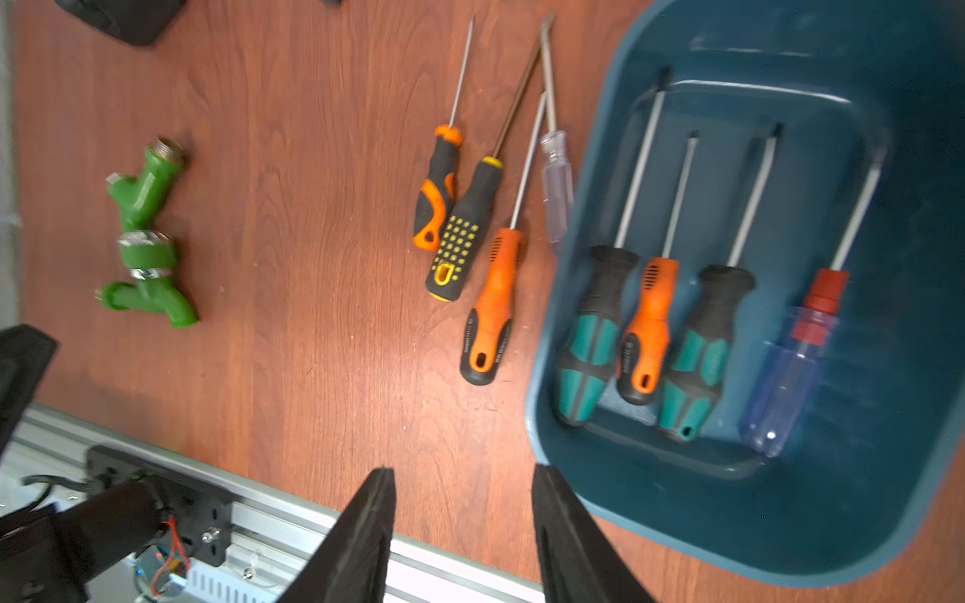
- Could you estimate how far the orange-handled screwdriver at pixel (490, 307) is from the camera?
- 0.226 m.
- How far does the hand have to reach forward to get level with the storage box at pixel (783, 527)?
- 0.043 m.
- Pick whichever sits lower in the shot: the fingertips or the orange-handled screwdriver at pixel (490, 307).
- The fingertips.
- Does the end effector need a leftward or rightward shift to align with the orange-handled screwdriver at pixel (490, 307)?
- Right.
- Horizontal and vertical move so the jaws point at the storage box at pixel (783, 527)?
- Right: 0.158 m / down: 0.086 m.
